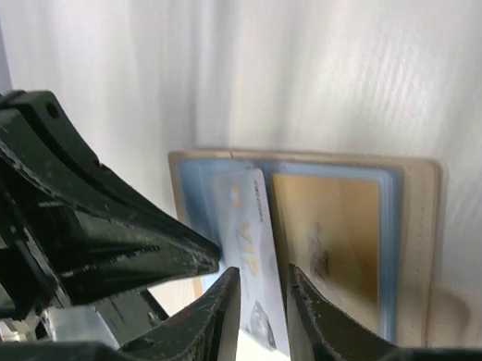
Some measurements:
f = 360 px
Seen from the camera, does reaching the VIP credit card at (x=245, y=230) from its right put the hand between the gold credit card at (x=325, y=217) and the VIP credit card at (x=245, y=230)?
yes
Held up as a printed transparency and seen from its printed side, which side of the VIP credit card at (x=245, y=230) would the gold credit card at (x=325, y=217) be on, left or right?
right
